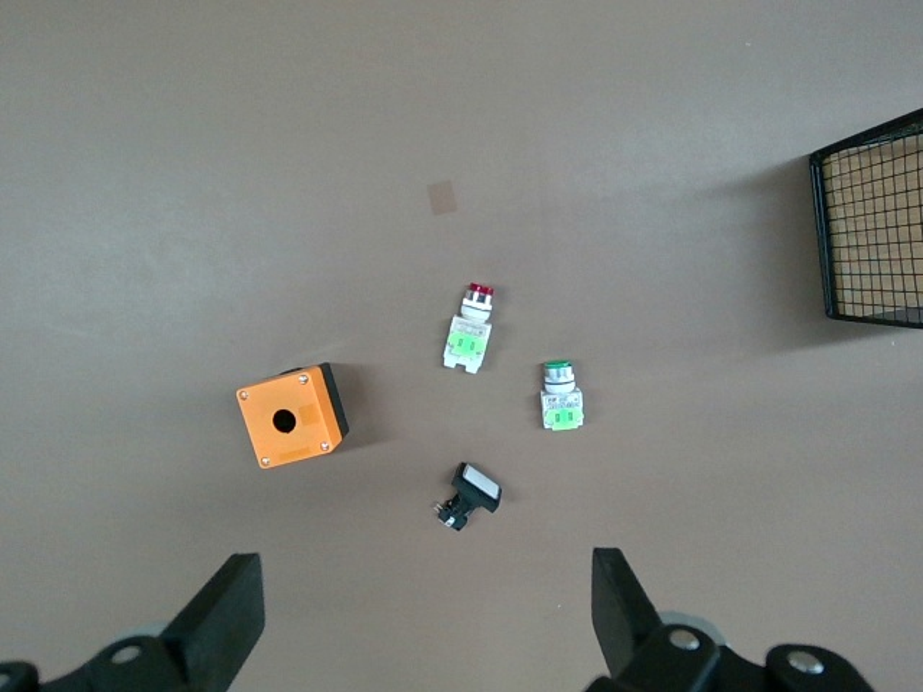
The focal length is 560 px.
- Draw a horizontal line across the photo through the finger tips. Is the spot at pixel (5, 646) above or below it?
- below
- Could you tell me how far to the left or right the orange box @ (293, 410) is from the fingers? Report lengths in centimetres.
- 14.5 cm to the left
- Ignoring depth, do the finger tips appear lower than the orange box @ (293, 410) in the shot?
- yes
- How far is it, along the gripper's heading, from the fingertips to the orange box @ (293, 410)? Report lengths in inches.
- roughly 13.2 in
